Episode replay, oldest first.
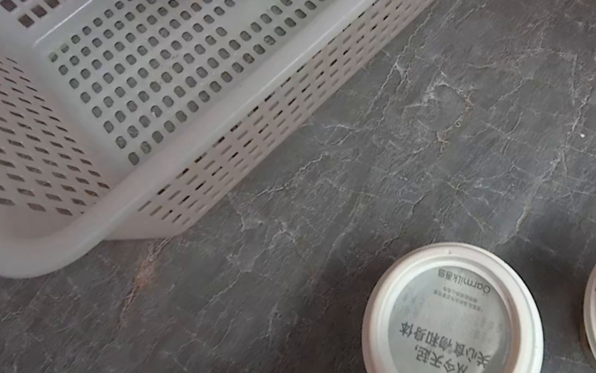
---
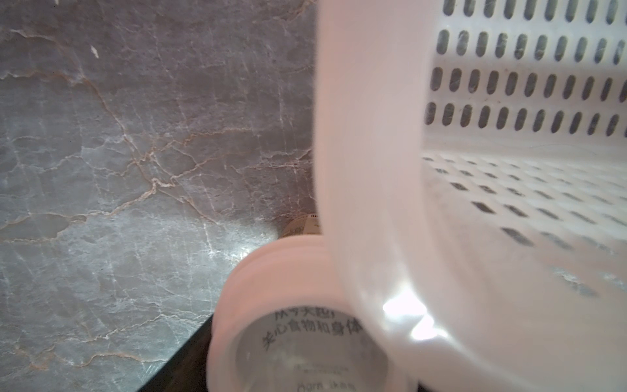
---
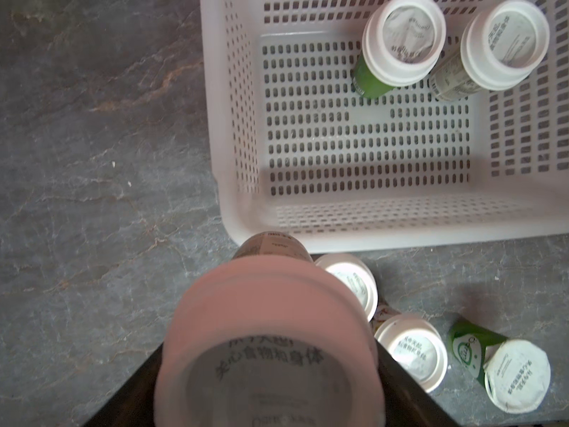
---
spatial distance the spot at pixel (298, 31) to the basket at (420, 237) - 25.4cm
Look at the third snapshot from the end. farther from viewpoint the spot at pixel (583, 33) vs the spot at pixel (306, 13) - The spot at pixel (306, 13)
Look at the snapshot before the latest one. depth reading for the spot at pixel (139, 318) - 15.9cm
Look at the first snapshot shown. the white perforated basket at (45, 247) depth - 21.1cm
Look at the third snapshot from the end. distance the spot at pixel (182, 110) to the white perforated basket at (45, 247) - 15.1cm
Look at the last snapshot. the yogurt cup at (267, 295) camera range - 6.4cm
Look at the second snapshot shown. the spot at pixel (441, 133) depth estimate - 12.3cm
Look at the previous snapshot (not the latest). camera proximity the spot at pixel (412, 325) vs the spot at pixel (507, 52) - The spot at pixel (412, 325)
